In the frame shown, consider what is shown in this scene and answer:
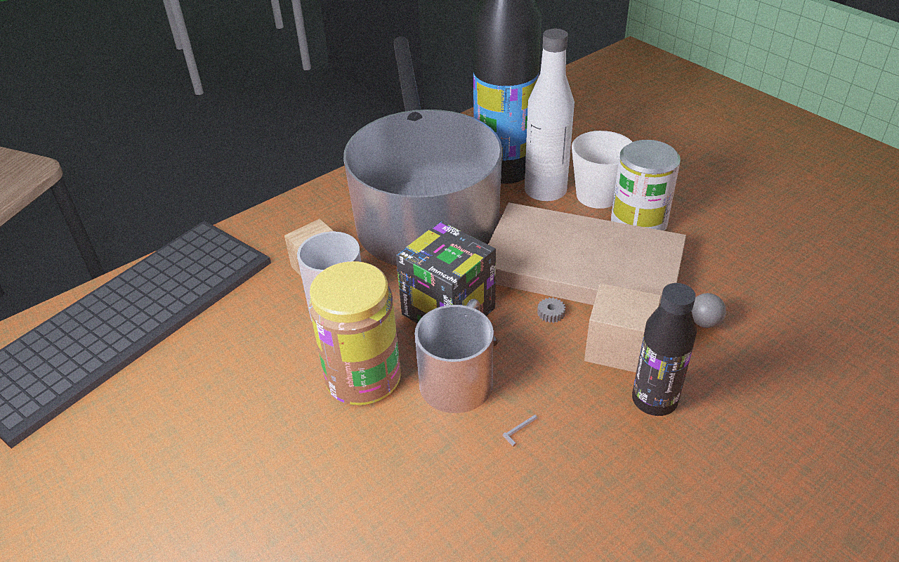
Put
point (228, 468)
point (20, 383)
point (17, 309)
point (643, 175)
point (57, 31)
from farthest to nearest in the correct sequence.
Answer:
1. point (57, 31)
2. point (17, 309)
3. point (643, 175)
4. point (20, 383)
5. point (228, 468)

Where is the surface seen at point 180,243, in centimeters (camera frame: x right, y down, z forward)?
(-35.1, -4.9, 101.6)

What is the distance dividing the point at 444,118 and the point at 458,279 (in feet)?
1.029

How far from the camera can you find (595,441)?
78.7cm

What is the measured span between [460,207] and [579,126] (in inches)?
15.18

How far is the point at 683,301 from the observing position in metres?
0.715

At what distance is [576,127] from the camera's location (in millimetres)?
1226

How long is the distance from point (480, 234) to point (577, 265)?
130 millimetres

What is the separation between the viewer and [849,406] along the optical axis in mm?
810

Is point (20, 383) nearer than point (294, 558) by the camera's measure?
No

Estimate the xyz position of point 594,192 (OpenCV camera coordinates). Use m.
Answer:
(0.195, -0.120, 1.049)

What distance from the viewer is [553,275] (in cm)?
93.3

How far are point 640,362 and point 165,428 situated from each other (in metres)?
0.496

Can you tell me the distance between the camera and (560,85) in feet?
3.221

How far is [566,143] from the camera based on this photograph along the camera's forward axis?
40.69 inches

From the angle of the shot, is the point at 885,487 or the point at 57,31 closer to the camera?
the point at 885,487

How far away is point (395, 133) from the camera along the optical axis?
106.6 centimetres
